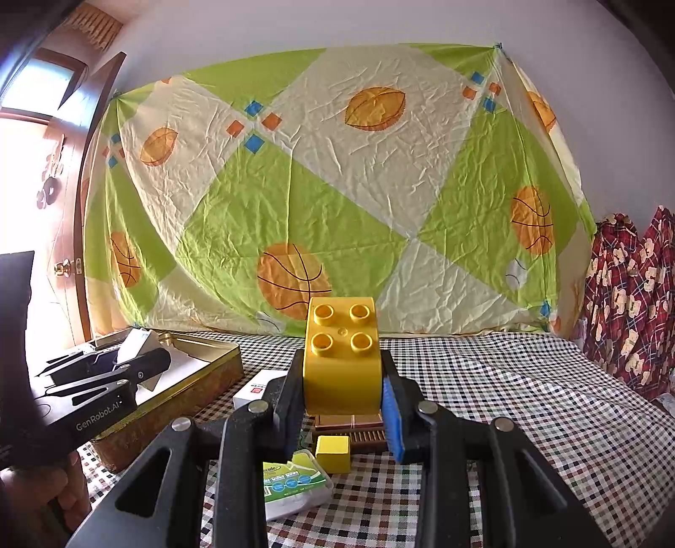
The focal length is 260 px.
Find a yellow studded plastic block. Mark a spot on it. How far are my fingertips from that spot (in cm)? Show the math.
Where the fingertips would meet: pixel (342, 361), depth ≈ 12.9 cm
Yellow studded plastic block: pixel (343, 364), depth ≈ 9.8 cm
Ahead = object depth - fingertip depth = 9.8 - 12.9 = -3.1 cm
Right of the fingertips ≈ 0.0 cm
Down from the fingertips ≈ -0.8 cm
Distance = √(ahead² + right² + down²) = √((-3.1)² + 0.0² + (-0.8)²) = 3.2 cm
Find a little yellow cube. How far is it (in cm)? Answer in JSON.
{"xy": [333, 457], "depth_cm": 18.6}
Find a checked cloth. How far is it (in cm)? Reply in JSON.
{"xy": [469, 372], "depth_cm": 36.5}
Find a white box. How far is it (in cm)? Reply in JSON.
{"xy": [254, 389], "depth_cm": 25.8}
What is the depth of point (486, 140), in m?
0.44
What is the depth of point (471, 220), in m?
0.47
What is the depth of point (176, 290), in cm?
56.2
